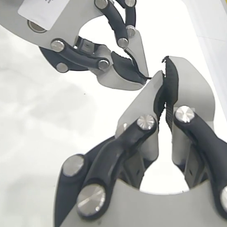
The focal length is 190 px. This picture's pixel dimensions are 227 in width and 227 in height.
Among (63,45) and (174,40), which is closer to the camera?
(63,45)

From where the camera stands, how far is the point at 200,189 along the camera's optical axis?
63 mm

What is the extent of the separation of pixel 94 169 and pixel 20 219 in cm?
28.7

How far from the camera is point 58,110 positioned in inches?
14.13

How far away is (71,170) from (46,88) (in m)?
0.299

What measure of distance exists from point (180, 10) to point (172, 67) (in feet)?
1.635

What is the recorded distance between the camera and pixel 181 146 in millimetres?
90

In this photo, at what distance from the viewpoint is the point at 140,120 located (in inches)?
3.46

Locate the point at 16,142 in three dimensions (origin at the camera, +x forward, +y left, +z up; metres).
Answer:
(0.336, 0.124, -0.033)

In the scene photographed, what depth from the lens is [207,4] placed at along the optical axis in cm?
152.3

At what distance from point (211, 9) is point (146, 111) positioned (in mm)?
2001

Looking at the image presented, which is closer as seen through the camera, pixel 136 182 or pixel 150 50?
pixel 136 182

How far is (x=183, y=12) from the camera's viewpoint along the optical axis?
1.610 ft

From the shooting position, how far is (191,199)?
6.1 cm

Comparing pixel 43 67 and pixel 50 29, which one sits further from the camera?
pixel 43 67

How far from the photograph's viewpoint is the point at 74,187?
0.258 feet

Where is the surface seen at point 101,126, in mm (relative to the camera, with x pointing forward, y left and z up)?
(374, 16, -19)

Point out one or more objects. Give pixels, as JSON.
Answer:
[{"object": "zip tie", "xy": [166, 58]}]
